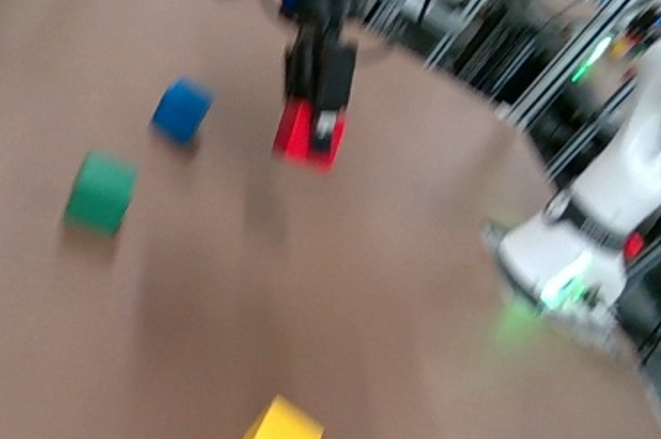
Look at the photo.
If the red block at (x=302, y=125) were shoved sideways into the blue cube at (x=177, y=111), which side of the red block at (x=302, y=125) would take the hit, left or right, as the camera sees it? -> Left
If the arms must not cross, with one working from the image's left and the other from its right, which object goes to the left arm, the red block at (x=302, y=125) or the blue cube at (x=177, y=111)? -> The blue cube
